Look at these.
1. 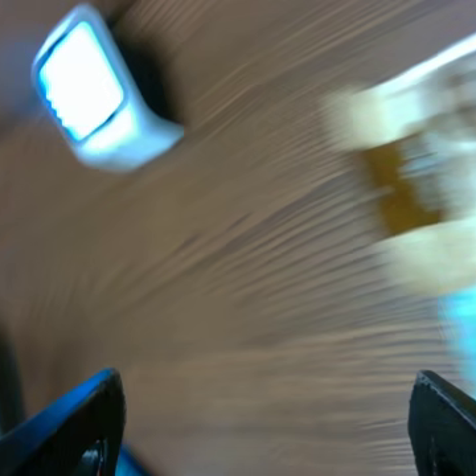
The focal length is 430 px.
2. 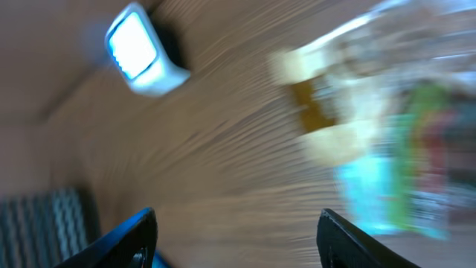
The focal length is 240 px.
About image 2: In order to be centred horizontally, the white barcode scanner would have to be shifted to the right.
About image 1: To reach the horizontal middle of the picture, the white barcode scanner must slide right.
